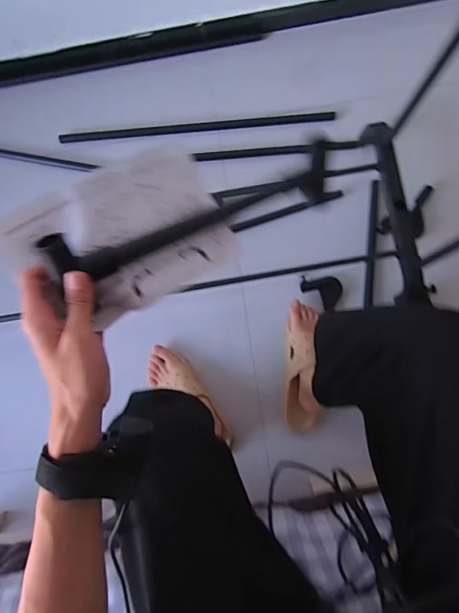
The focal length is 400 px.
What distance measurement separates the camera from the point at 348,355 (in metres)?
0.67

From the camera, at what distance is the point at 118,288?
383 millimetres

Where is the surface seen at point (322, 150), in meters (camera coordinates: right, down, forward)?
(0.100, -0.166, 0.429)

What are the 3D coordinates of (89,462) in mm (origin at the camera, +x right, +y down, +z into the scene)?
(-117, 130, 343)

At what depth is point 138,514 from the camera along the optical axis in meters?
0.42

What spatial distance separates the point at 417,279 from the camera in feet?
2.86

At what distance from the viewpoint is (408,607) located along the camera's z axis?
1.269 feet

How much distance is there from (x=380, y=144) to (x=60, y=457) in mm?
880

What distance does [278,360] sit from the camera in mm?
995

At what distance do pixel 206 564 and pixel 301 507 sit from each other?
0.779 ft

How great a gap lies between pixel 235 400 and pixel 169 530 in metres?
0.61

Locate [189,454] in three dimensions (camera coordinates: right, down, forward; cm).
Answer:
(-4.3, 15.9, 43.9)

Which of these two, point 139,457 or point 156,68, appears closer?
point 139,457

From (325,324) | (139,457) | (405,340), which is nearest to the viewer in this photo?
(139,457)

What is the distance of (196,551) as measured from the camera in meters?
0.41

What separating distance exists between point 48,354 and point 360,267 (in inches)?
31.82

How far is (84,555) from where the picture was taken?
1.115 ft

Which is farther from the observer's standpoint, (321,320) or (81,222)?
(321,320)

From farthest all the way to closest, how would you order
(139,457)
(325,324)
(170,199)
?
(325,324) → (170,199) → (139,457)

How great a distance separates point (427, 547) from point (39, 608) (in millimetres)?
366

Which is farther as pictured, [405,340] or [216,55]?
[216,55]

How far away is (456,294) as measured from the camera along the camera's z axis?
1080mm

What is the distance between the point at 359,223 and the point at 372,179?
11.4 centimetres
